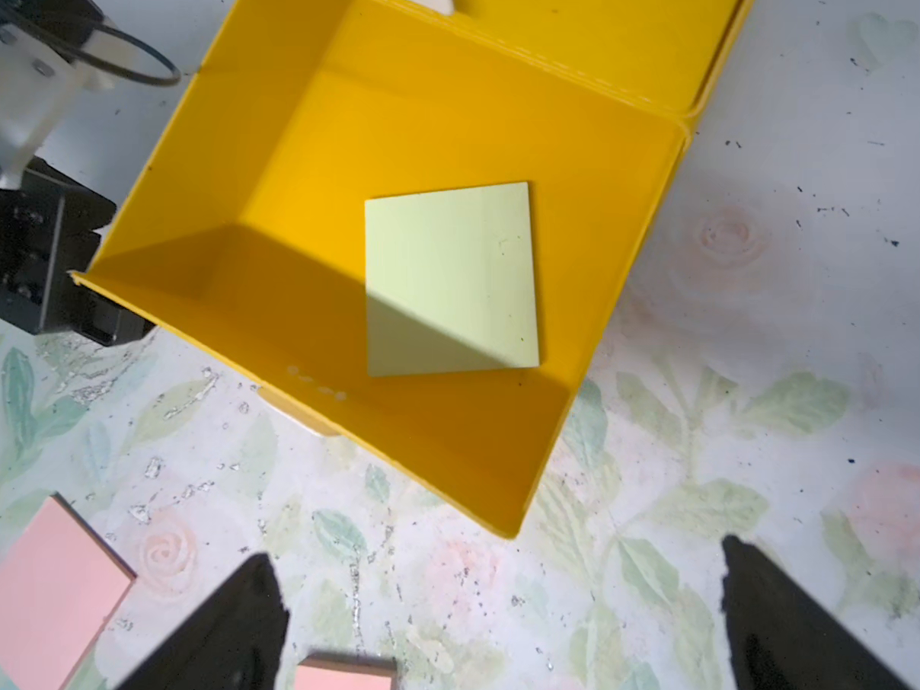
Query: Going left to right through the image, is the pale green sticky note seen at 447,245 the first of the pale green sticky note seen at 447,245 and the pink sticky note seen at 41,610 you would count?
Result: no
Query: A vertical partition drawn in the image halfway between the pale green sticky note seen at 447,245 and the pink sticky note seen at 41,610 splits the picture in two. Which part holds the pink sticky note seen at 41,610: left or right?
Result: left
Query: Rejecting the object shown higher in the frame, which of the pink sticky note seen at 41,610 or the pale green sticky note seen at 447,245 would be chosen?
Result: the pink sticky note
